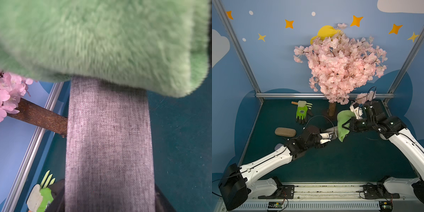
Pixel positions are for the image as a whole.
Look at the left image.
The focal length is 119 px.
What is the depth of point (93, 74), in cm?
6.2
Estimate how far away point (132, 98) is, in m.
0.07
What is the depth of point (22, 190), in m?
0.47
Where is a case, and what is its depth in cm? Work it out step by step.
Location: (109, 146)
Endpoints: (66, 144), (151, 144)
Size in the image = 151 - 66 = 85 px
Real size: about 5.3 cm
Distance = focal length * real size / size in the image = 119 * 5.3 / 85 = 7.4 cm
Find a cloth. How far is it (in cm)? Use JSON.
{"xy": [88, 40], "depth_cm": 5.0}
